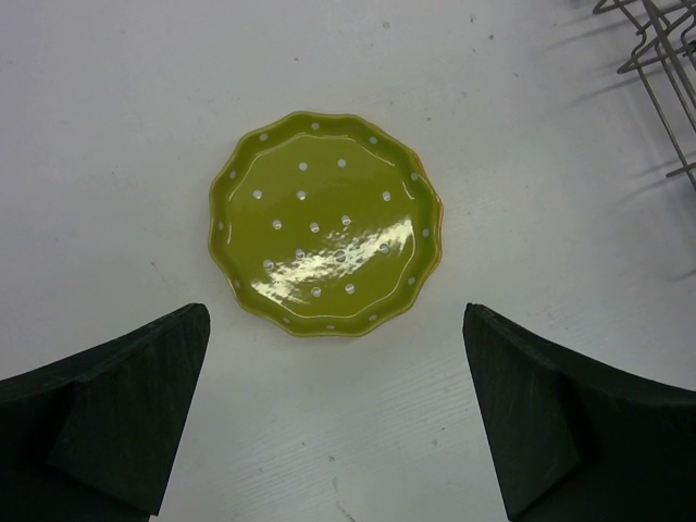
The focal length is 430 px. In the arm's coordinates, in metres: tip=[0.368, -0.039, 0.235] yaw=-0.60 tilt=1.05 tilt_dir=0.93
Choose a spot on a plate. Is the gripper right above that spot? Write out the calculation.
Plate: pixel (324, 223)
Where the gripper would land: (327, 327)
Error right in the image ≈ -0.003 m
Error up in the image ≈ 0.088 m
Image right, in the arm's axes = (cos(yaw), sin(yaw)) = (cos(-0.60), sin(-0.60)) = (0.825, -0.565)
Image up, in the arm's axes = (-sin(yaw), cos(yaw)) = (0.565, 0.825)
Move = error right · image right + error up · image up = -0.003 · (0.825, -0.565) + 0.088 · (0.565, 0.825) = (0.047, 0.074) m
Goal = tip + move = (0.368, -0.039) + (0.047, 0.074) = (0.415, 0.035) m
Length of the move = √(0.047² + 0.074²) = 0.088 m
Lined up (within 0.02 m)? 0.088 ≥ 0.02, so no
